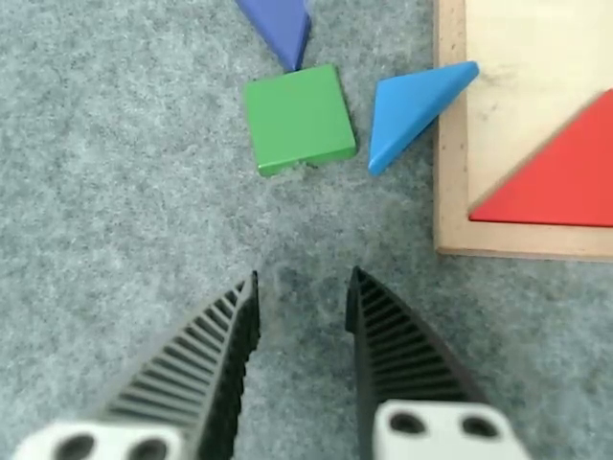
Looking at this photo, what's the depth of point (514, 222)?
Answer:
approx. 14 centimetres
What's the range from the camera to the light blue triangle at (415, 111)?
Answer:
approx. 15 centimetres
What distance is the dark blue triangle at (278, 25) from the camera at?
Answer:
approx. 16 centimetres
Let me know the depth of the green square at (298, 117).
Answer:
approx. 15 centimetres
Depth to point (65, 114), please.
Answer:
approx. 17 centimetres
i need the depth for point (525, 43)
Answer:
approx. 16 centimetres
how far the green square at (298, 117) from the dark blue triangle at (278, 25)
Answer:
approx. 4 centimetres
For this image, determine the depth of point (214, 57).
Answer:
approx. 17 centimetres
